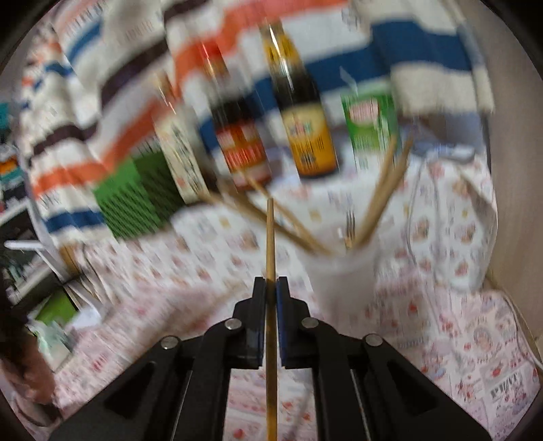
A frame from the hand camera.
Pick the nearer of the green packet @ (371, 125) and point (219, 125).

The green packet @ (371, 125)

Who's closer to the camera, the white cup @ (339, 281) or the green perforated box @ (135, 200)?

The white cup

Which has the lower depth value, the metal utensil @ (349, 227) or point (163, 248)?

The metal utensil @ (349, 227)

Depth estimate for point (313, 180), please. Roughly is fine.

268 millimeters

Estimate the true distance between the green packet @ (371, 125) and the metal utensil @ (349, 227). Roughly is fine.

137 millimeters

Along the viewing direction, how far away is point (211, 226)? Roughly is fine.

315 millimeters

